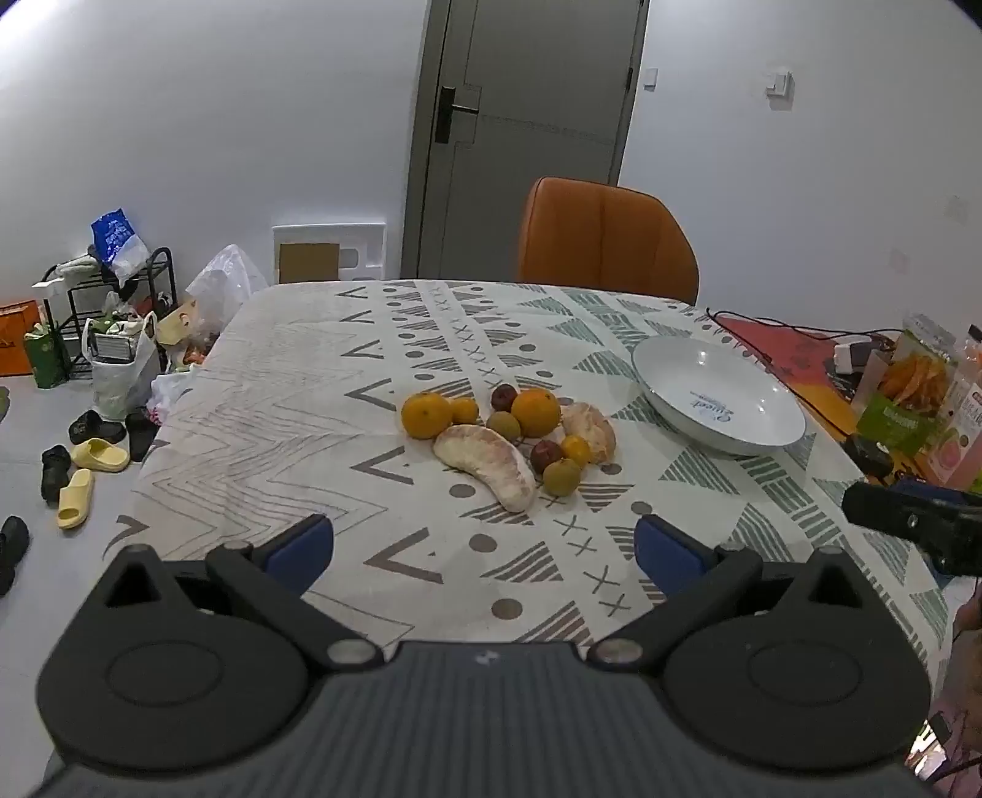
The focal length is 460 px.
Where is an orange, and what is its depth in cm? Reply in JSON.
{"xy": [537, 408], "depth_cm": 36.3}
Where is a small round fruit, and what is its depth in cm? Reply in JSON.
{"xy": [428, 414], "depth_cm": 34.4}
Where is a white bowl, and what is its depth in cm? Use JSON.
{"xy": [707, 391], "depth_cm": 47.6}
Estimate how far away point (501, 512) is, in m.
0.304
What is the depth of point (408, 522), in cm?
28.3
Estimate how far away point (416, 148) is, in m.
1.527
